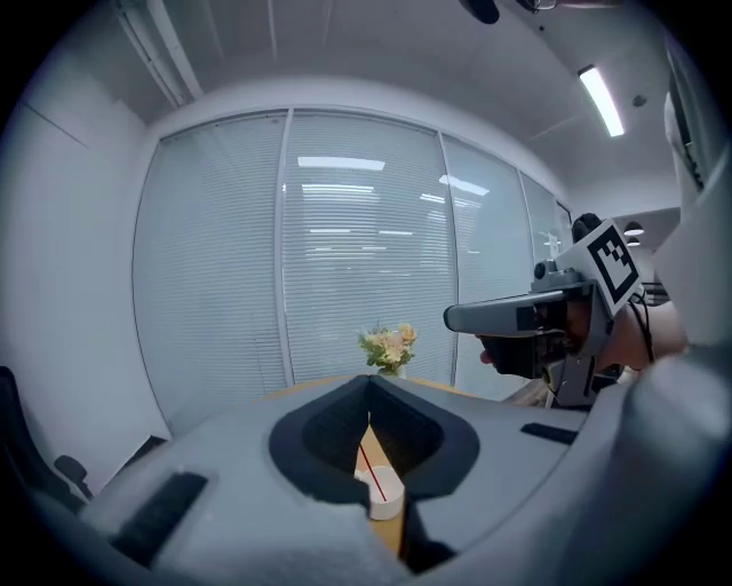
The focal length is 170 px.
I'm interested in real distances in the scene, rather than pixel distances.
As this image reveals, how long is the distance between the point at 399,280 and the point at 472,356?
2.731ft

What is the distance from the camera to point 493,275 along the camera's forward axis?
1177 mm

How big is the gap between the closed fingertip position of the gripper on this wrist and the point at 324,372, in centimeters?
94.5

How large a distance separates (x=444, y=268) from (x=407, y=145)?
903mm

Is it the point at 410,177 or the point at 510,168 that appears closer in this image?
the point at 410,177

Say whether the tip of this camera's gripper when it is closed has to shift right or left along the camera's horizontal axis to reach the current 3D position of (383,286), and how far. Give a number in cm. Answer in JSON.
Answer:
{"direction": "right", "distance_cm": 8.3}

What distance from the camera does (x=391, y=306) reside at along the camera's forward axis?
0.988 meters

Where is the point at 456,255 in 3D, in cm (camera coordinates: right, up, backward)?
(60.2, 23.9, -108.0)

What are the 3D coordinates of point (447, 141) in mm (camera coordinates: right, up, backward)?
(651, 1222, -1068)

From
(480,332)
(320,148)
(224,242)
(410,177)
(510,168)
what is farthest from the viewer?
(510,168)

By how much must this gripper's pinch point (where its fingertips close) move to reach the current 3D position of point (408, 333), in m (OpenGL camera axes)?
(0.117, -0.076, -0.399)

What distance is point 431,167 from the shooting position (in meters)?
1.030

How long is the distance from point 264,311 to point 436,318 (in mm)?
1015

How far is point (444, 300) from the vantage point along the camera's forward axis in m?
1.068

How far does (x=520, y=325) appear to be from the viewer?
0.112 meters

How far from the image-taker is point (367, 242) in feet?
3.101

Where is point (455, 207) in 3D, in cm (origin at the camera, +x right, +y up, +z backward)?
(62.2, 59.1, -107.6)

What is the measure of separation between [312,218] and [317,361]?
2.598ft

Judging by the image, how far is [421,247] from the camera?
102.1cm

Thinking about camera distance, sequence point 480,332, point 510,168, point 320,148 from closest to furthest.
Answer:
1. point 480,332
2. point 320,148
3. point 510,168

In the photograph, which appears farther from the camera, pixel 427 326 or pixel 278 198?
pixel 427 326

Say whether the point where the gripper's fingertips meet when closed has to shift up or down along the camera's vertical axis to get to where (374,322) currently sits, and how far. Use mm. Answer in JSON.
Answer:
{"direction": "down", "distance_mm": 123}

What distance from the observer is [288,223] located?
2.778ft

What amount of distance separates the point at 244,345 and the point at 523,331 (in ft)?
3.627

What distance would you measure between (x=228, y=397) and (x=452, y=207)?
192.4 centimetres

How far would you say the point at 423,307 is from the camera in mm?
1036

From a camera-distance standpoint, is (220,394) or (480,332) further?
(220,394)
